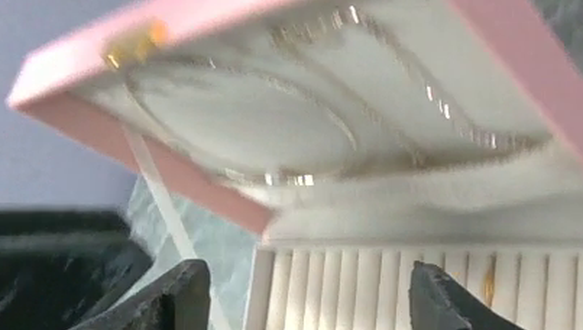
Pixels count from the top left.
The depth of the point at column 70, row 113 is 29.1 cm.
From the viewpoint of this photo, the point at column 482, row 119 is 23.9 cm away.
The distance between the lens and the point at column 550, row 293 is 27.5 cm.
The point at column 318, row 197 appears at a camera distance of 32.0 cm.
